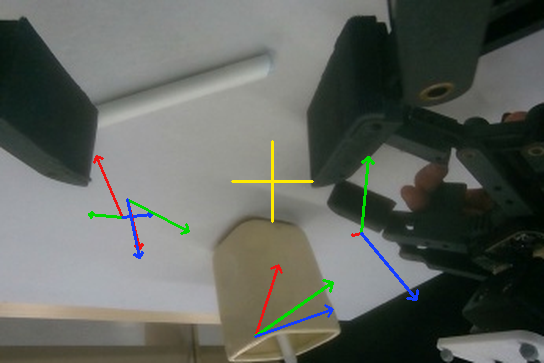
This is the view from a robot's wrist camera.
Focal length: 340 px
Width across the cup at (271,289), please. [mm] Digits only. 98
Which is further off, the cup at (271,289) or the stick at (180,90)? cup
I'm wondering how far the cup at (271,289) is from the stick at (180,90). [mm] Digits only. 173
